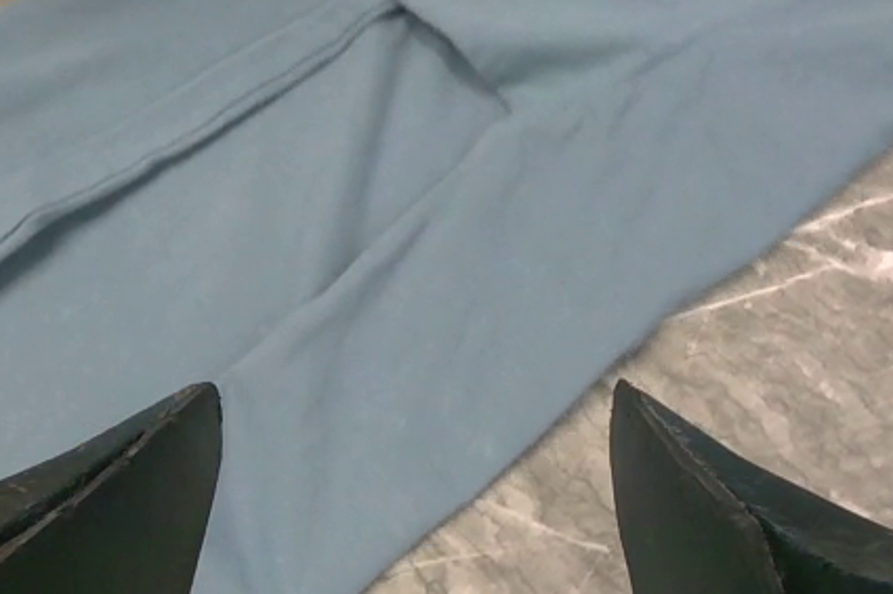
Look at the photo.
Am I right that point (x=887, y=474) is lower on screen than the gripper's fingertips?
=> yes
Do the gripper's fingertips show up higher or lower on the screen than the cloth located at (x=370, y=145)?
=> lower
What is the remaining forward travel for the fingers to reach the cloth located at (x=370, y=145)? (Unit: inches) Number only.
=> 7.7
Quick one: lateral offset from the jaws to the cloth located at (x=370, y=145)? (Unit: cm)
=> left 2.6
